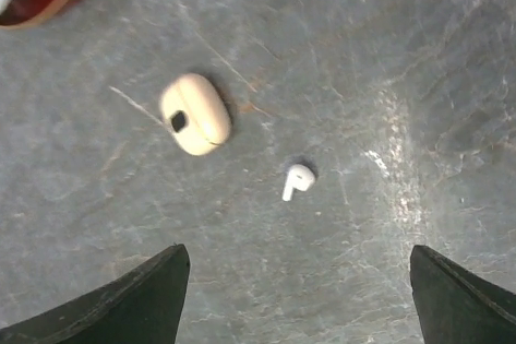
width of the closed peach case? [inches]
1.7 in
